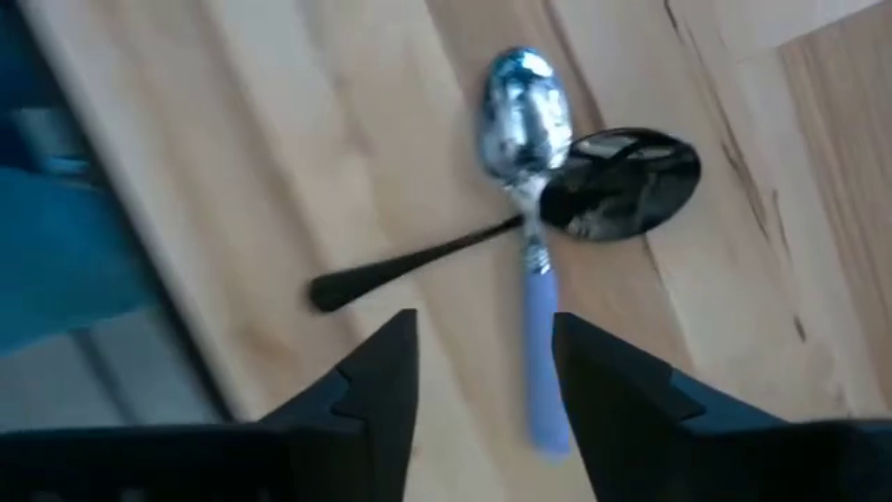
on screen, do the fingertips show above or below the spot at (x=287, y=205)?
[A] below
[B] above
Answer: A
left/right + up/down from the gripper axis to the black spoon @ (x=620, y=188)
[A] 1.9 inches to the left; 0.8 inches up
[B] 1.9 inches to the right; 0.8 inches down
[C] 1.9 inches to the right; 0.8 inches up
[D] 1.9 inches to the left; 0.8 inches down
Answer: C
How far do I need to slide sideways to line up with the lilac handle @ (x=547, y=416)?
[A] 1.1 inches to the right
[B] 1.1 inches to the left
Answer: A
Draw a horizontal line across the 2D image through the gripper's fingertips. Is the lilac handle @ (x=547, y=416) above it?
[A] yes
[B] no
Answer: B
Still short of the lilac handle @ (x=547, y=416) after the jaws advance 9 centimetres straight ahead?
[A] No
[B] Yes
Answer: A
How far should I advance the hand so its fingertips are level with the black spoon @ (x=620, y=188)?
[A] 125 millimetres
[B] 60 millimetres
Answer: B
